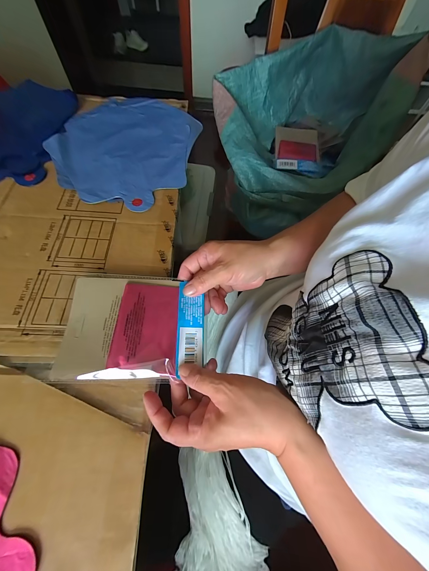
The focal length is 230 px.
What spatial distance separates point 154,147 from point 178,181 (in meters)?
0.10

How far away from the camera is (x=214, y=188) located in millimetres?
920

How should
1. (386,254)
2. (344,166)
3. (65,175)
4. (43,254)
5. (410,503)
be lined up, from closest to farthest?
(410,503)
(386,254)
(43,254)
(65,175)
(344,166)

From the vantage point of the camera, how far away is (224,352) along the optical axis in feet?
1.31

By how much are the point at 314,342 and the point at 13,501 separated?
28.4cm

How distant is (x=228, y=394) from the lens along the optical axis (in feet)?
0.64

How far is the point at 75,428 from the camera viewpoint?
0.21 m

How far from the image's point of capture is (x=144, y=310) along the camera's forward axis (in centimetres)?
25.3

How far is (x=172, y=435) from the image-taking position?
0.659 feet

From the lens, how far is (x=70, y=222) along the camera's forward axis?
1.045ft

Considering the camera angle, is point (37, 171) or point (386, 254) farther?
point (37, 171)

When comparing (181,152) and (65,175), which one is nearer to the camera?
(65,175)

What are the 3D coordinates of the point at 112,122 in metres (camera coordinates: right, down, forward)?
(-0.193, -0.309, 0.427)

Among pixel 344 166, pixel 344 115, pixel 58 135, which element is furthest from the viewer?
pixel 344 115

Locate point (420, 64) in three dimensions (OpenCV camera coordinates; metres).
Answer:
(0.424, -0.454, 0.463)

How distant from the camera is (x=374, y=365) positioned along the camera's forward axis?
135 mm

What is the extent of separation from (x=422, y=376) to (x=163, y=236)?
0.29 metres

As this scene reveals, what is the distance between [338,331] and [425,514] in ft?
0.31

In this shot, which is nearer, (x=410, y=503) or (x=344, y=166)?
(x=410, y=503)

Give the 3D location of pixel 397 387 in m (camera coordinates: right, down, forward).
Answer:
(0.100, 0.056, 0.124)

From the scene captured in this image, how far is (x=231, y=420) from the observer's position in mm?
186

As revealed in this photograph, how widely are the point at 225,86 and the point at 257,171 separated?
23.8 centimetres

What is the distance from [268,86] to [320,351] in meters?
0.73
